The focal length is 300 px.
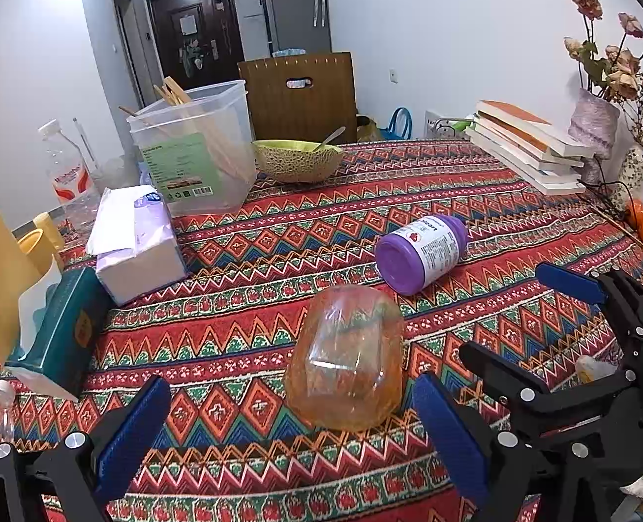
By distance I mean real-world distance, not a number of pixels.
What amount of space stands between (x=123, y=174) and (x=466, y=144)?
0.70 metres

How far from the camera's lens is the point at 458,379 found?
0.23 metres

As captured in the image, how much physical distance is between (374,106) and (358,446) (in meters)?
2.28

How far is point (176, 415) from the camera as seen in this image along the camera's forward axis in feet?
0.69

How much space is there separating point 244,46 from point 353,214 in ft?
14.71

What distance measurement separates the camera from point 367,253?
34.9cm

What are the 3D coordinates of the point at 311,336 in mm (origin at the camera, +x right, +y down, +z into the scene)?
(-6, 49, 193)

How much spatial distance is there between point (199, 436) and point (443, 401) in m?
0.20

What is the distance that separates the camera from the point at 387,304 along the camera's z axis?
209 millimetres

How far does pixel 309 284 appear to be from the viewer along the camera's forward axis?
318mm

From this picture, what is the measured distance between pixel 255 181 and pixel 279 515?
46.5 centimetres

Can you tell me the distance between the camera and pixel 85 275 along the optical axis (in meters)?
0.26

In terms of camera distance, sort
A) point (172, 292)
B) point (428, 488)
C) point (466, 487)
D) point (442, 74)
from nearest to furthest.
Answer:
1. point (466, 487)
2. point (428, 488)
3. point (172, 292)
4. point (442, 74)

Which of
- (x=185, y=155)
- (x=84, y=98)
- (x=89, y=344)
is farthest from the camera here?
(x=84, y=98)

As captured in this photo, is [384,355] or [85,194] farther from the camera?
[85,194]

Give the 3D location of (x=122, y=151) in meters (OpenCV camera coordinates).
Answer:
(-1.620, -0.974, 2.012)

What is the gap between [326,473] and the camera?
0.588 ft

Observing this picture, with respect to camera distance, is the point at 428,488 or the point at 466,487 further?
the point at 428,488

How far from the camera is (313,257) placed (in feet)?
1.14

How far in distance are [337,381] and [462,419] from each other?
0.10 meters

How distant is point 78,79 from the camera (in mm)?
1464

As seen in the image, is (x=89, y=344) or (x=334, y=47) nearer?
(x=89, y=344)

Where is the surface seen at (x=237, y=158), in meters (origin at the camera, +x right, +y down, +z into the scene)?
(-0.119, -0.153, 0.413)
